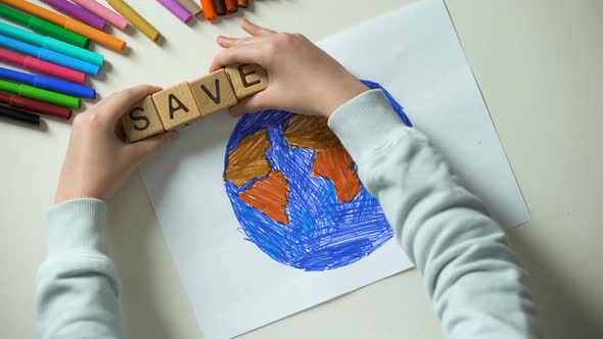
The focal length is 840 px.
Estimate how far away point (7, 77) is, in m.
0.68
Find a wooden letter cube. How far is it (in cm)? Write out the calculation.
Position in the image: (176, 106)
Edges: (168, 88), (186, 124)
Apparent span = √((186 - 168)² + (124 - 88)²) = 40 px
Real span ≈ 3.2 cm
Distance = focal length × real span / apparent span = 840 × 3.2 / 40 = 67.2 cm
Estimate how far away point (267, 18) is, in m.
0.69
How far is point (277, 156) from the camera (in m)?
0.68
